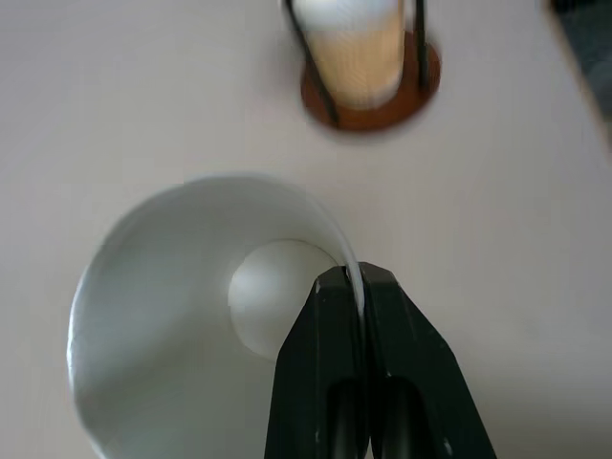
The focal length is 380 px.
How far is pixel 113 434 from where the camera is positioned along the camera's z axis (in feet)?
0.272

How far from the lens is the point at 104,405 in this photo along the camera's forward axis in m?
0.086

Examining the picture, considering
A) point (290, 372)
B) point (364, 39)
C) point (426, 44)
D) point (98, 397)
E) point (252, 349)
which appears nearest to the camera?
point (290, 372)

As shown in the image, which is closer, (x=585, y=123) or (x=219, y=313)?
(x=219, y=313)

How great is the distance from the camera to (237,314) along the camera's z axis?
146mm

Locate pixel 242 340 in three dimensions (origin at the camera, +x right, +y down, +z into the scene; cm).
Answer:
(-2.4, 4.2, 14.3)

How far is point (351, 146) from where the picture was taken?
254mm

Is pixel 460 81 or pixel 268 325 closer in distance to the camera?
pixel 268 325

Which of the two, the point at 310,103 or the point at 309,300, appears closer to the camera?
the point at 309,300

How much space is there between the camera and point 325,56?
224mm

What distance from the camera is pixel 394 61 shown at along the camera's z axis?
0.763 feet

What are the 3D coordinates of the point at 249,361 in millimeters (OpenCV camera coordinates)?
(-21, 47, 135)

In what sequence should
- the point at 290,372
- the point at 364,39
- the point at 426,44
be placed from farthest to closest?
1. the point at 426,44
2. the point at 364,39
3. the point at 290,372

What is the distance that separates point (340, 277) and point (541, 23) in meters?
0.267

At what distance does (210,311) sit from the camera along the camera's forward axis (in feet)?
0.451

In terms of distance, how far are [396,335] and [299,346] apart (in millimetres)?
17

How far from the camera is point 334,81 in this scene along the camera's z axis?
9.58 inches

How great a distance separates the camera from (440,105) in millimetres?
246

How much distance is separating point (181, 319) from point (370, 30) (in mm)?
177

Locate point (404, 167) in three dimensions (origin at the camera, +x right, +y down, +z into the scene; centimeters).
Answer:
(6.3, -4.1, 24.0)

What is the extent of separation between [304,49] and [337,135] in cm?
5.9

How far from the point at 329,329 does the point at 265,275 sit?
0.268 ft
